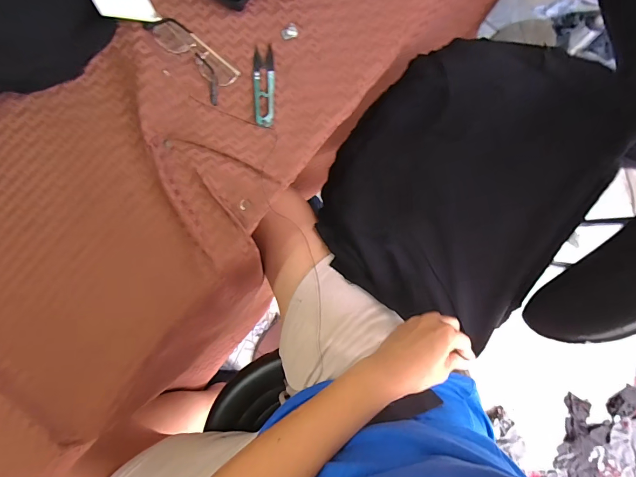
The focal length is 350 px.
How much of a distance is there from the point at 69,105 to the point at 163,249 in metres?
0.216

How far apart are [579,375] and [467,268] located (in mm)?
807

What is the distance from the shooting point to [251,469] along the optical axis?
0.952ft

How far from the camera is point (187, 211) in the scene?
1.344 feet

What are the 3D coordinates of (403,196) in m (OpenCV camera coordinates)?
(0.119, -0.057, 0.489)

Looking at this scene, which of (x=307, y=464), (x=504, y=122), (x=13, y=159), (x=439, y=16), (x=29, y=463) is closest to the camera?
(x=307, y=464)

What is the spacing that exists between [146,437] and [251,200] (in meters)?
0.464

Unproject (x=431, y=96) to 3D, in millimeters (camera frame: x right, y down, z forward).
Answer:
(170, -213, 531)

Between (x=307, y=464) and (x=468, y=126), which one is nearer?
(x=307, y=464)

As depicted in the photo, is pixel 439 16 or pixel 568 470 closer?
pixel 439 16

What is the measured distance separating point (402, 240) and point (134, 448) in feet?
1.775

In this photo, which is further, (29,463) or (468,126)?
(468,126)

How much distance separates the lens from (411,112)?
53.2 centimetres

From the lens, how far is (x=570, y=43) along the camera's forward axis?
0.966m

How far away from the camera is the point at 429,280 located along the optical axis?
472 millimetres

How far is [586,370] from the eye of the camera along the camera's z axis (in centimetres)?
97.0

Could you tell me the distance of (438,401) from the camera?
41.1 cm

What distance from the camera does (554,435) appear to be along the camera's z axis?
95.4cm

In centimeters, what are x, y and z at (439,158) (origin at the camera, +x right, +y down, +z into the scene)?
(17.1, -11.2, 49.5)

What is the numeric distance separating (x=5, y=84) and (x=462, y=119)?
58.4cm

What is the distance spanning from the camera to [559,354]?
0.986 metres

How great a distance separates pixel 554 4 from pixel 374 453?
53.80 inches

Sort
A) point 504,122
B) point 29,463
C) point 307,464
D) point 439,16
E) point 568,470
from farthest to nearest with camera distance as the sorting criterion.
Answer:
point 568,470, point 439,16, point 504,122, point 29,463, point 307,464
